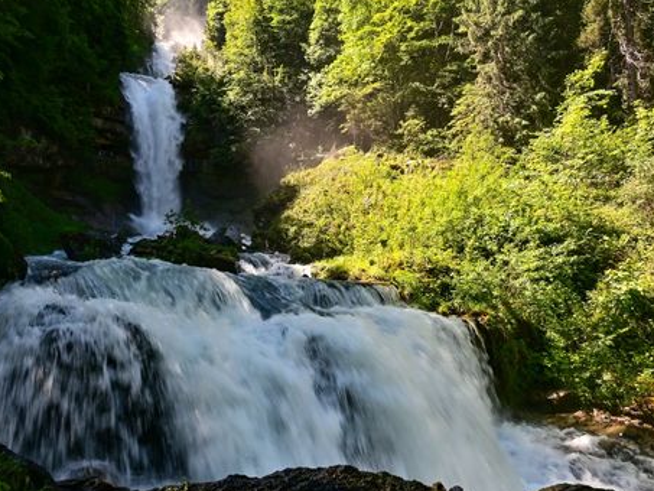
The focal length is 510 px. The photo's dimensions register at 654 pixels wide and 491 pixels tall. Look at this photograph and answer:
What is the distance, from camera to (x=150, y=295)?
10.0 metres

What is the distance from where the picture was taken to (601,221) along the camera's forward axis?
14.4m

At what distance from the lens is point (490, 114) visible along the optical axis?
2219cm

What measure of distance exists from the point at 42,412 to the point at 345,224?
1609 centimetres

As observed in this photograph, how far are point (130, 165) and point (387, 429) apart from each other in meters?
22.6

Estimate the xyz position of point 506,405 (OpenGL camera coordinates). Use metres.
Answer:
(3.93, -3.53, -11.61)

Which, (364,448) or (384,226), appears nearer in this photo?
(364,448)

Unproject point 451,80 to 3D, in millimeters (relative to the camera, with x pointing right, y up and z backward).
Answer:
(6014, 8079, -25779)

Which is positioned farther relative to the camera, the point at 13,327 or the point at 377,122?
the point at 377,122

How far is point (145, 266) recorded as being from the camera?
10.8 metres

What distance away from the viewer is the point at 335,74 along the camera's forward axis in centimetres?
2774

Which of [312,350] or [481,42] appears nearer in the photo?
[312,350]

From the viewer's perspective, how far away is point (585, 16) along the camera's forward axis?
73.4 ft

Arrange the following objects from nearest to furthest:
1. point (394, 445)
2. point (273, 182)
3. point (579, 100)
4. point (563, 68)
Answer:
point (394, 445) → point (579, 100) → point (563, 68) → point (273, 182)

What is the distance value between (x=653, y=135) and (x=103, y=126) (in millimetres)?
23181

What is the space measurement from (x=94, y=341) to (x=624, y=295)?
11024 millimetres

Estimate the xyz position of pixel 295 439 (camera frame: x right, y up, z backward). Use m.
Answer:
(-0.46, -2.76, -7.20)

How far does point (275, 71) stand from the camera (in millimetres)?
31811

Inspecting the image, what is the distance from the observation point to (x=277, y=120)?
99.4 feet

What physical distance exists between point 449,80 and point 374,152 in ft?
16.2

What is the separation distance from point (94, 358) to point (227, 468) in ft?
7.55

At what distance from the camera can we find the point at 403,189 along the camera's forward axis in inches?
844

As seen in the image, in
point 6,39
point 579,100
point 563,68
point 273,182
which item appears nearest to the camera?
point 6,39
